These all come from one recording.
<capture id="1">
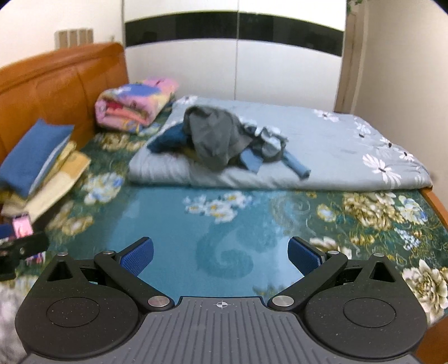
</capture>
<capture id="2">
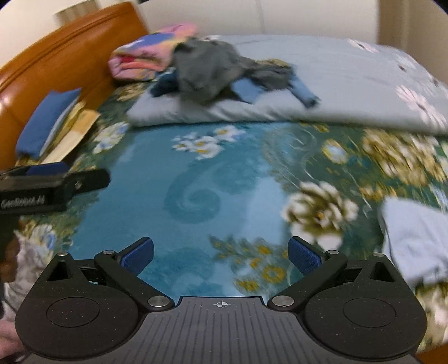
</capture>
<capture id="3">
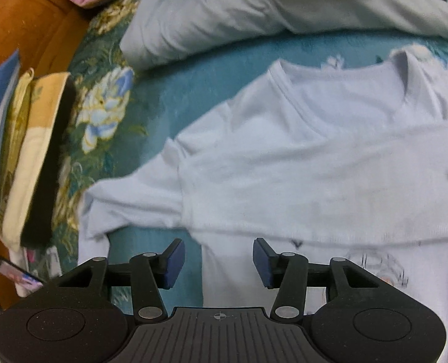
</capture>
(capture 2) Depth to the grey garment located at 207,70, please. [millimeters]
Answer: Around 551 mm.
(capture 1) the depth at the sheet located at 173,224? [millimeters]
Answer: Maybe 627 mm.
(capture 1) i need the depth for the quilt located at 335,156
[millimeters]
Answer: That's 862 mm.
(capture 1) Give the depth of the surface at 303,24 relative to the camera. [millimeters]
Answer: Maybe 1343 mm.
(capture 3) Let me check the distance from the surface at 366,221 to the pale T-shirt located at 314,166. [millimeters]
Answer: They're about 72 mm apart.
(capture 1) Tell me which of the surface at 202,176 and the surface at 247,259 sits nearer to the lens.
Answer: That would be the surface at 247,259.
